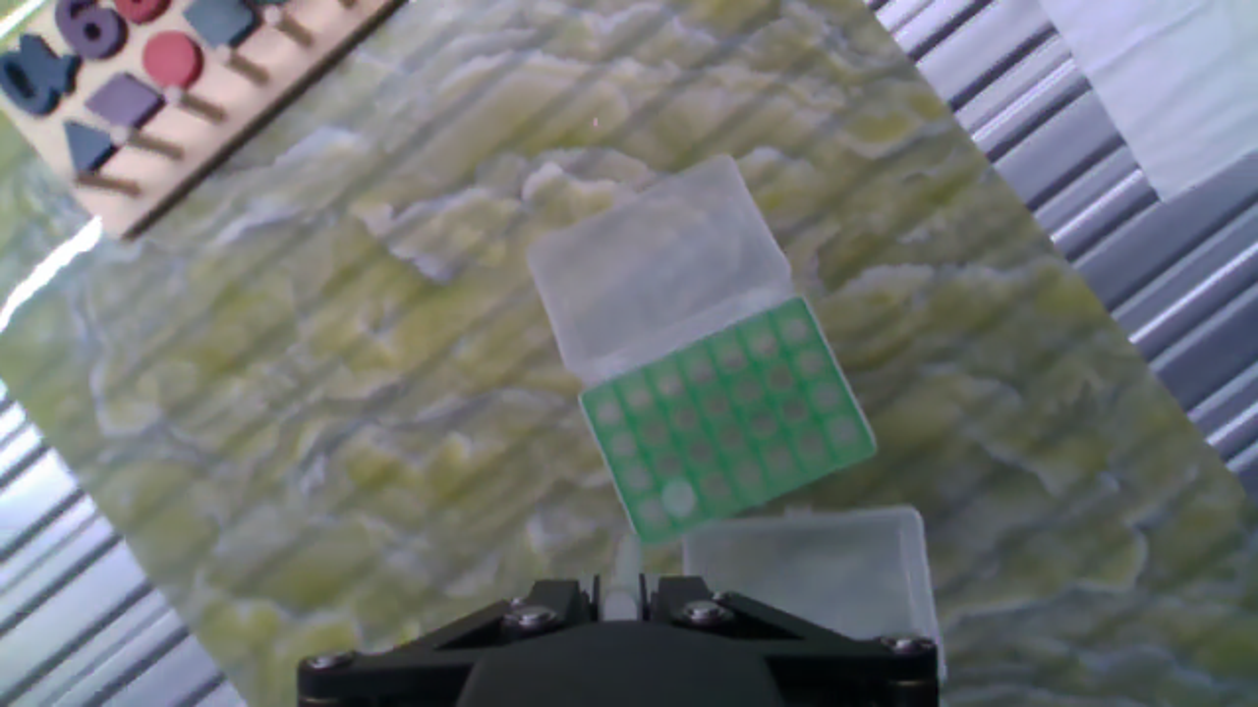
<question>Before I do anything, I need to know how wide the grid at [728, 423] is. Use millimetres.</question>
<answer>85</answer>
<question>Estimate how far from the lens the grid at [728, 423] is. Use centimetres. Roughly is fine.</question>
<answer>43</answer>
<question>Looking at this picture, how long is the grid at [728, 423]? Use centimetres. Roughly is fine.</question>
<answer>12</answer>
